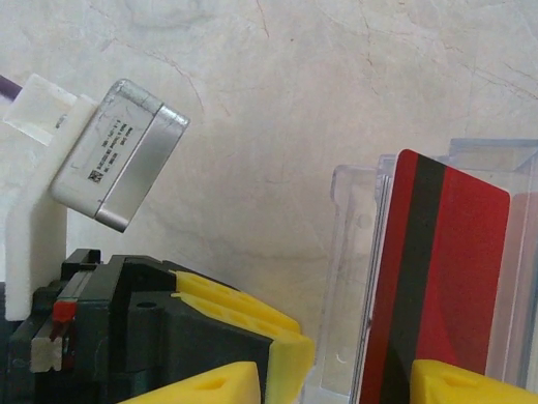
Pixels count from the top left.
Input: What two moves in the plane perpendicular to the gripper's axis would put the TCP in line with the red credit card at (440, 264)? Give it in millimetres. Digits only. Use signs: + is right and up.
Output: 26, 21
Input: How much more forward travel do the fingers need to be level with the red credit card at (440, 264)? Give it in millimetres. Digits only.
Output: 18
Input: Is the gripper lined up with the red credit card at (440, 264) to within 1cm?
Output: No.
